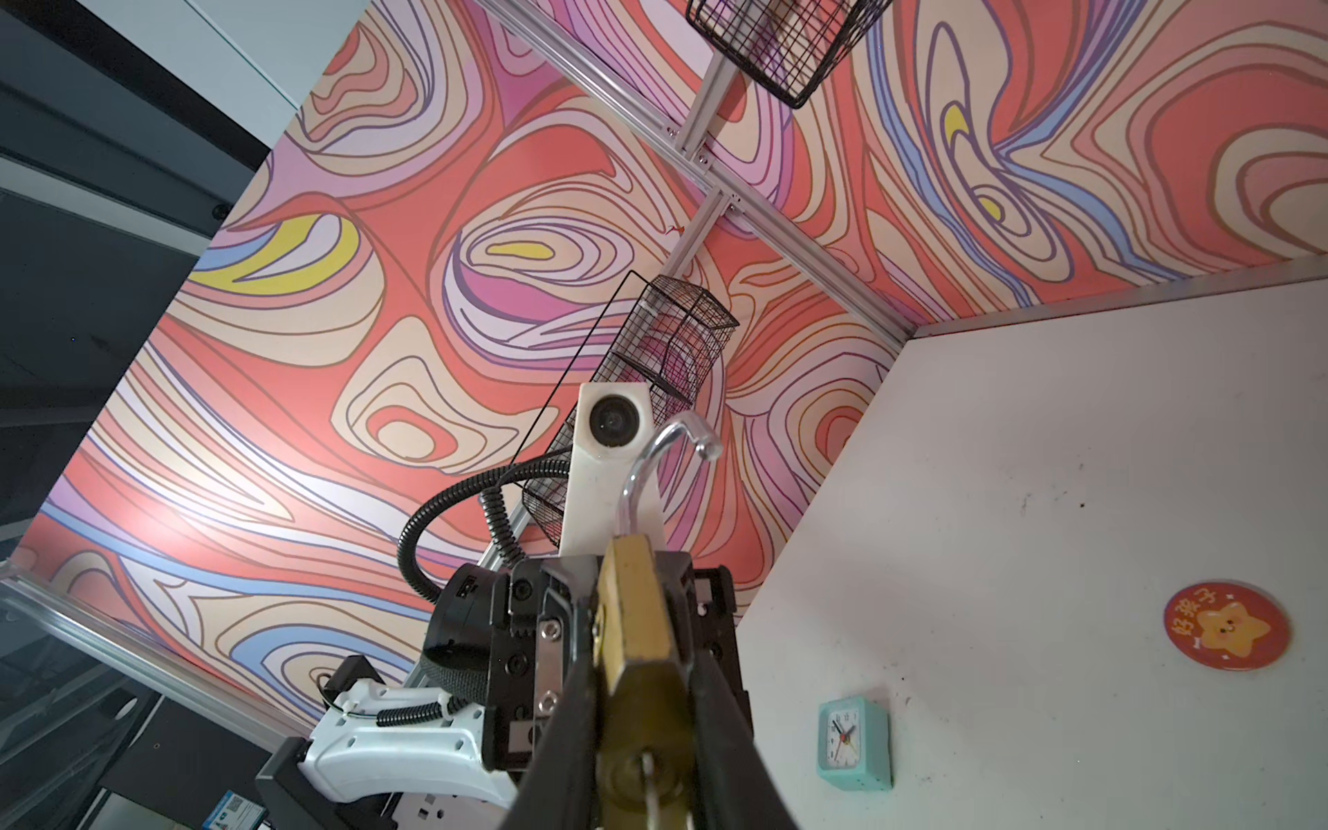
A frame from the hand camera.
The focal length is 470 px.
the teal clock est. width:
0.064 meters
distance camera to the teal clock:
0.428 meters
